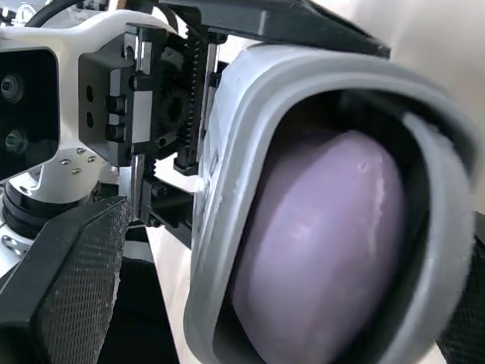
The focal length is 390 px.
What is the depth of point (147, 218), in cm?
15.3
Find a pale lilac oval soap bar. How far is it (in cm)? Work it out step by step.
Location: (321, 250)
Edges: (247, 222), (397, 268)
Apparent span = sqrt((397 - 247)^2 + (268 - 222)^2) = 157 px
Physical span ≈ 2.4 cm
Distance = focal length * physical span / apparent span = 390 * 2.4 / 157 = 6.0 cm
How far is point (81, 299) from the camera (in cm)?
6.8
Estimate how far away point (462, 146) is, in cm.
6.6
